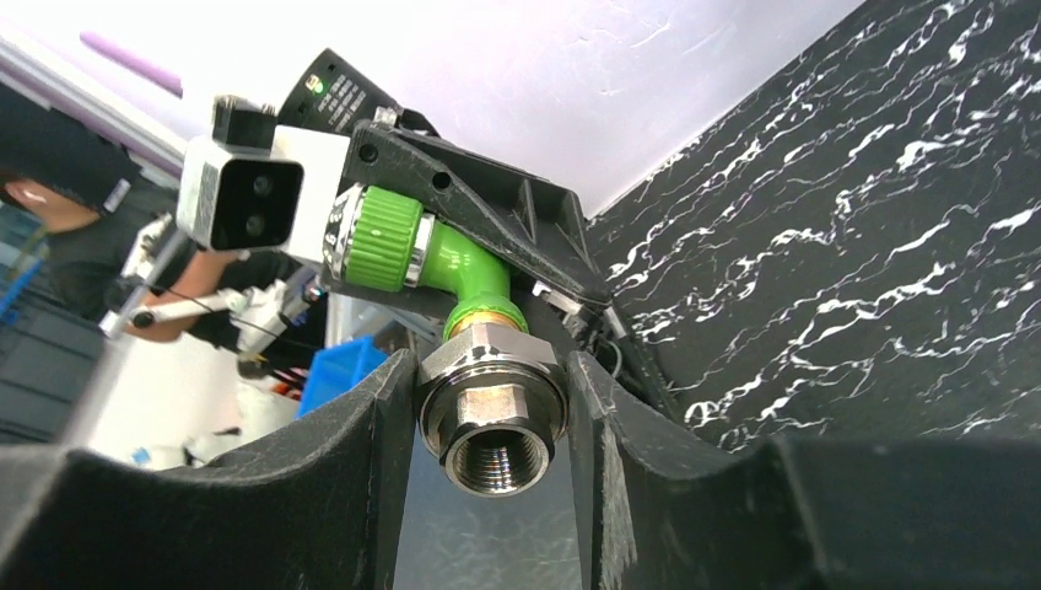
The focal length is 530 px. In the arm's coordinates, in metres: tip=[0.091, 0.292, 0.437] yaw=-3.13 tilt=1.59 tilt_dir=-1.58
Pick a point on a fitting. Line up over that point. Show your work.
Fitting: pixel (489, 402)
Where the gripper would land: (493, 363)
Gap right in the image ≈ 0.008 m
Gap up in the image ≈ -0.020 m
Image right, in the arm's axes = (cos(yaw), sin(yaw)) = (cos(-3.13), sin(-3.13)) = (-1.000, -0.012)
Image up, in the arm's axes = (-sin(yaw), cos(yaw)) = (0.012, -1.000)
Move = gap right × image right + gap up × image up = 0.008 × (-1.000, -0.012) + (-0.020) × (0.012, -1.000) = (-0.008, 0.020) m
Target = tip + move = (0.091, 0.292) + (-0.008, 0.020) = (0.083, 0.312) m
Distance to move = √((-0.008)² + 0.020²) = 0.022 m
Lined up before moving (within 0.02 m)? 0.022 ≥ 0.02, so no
